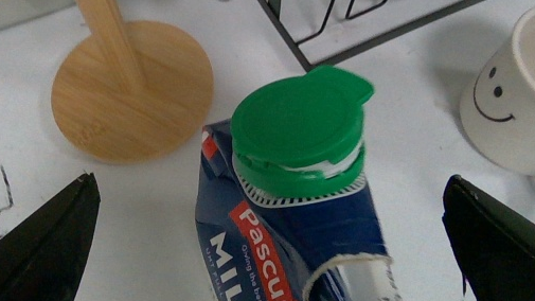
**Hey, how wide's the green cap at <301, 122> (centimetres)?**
2.8cm

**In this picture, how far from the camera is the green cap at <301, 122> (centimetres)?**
9.4cm

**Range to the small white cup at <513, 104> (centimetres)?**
25.5cm

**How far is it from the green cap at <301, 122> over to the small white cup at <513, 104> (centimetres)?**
22.5cm

